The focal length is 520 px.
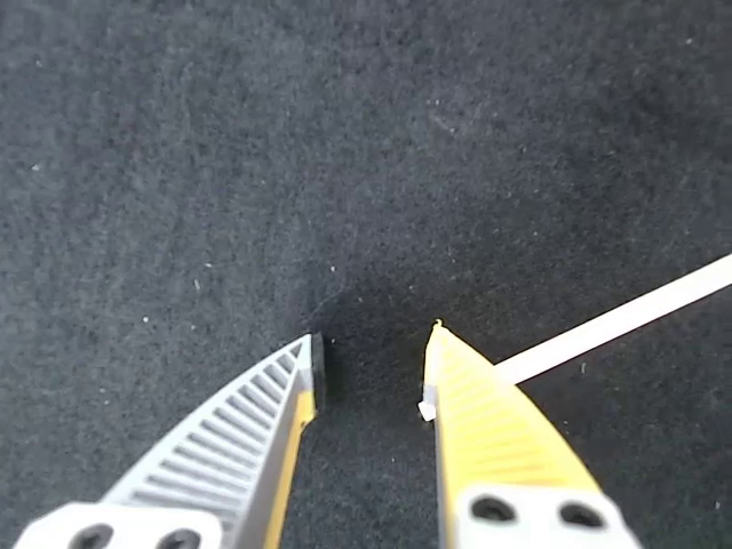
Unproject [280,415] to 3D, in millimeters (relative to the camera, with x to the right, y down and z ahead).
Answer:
(-13, 27, 96)

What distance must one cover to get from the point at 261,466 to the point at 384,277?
0.167ft

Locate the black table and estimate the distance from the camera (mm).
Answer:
(230, 137), 112 mm

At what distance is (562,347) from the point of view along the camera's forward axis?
0.404 ft

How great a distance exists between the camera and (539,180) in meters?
0.115

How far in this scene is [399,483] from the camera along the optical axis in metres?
0.129

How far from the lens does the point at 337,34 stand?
0.109 metres

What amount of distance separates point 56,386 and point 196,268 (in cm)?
4.4

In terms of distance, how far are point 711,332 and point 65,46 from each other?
15.8 centimetres

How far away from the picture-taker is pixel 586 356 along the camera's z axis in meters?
0.124

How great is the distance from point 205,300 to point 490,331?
0.218 feet

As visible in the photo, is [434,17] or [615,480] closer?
[434,17]

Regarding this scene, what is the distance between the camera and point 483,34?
10.9 cm

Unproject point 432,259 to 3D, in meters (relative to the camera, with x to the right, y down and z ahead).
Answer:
(0.018, -0.002, 0.118)

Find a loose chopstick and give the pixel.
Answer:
(618, 324)

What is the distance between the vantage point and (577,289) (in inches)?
4.75

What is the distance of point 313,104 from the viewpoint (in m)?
0.111

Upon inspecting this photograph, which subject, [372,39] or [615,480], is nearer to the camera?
[372,39]
